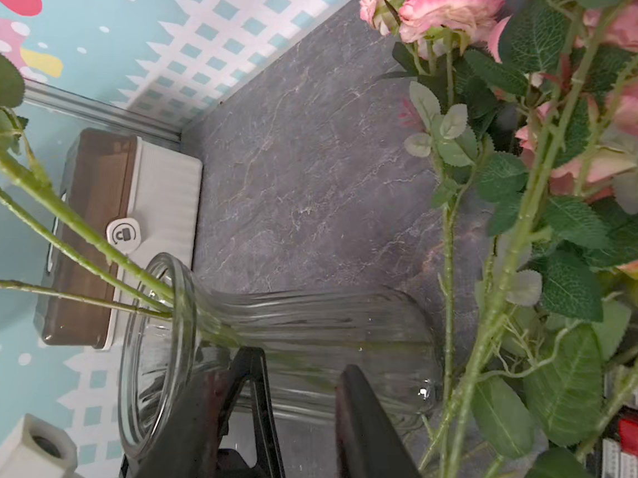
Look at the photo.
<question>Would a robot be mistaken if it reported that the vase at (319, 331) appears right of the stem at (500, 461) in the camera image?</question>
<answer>yes</answer>
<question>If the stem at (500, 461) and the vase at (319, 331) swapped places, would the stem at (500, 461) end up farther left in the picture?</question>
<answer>yes</answer>
